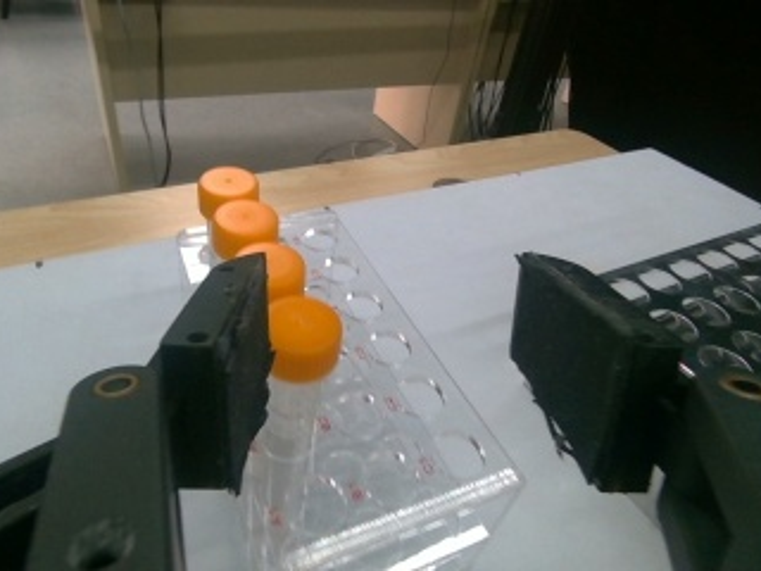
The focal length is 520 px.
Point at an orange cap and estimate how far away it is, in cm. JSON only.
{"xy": [307, 327], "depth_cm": 12.5}
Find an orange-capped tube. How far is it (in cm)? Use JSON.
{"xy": [246, 220], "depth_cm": 16.1}
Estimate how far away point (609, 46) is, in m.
1.257
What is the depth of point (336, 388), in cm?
17.9
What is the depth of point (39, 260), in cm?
31.8
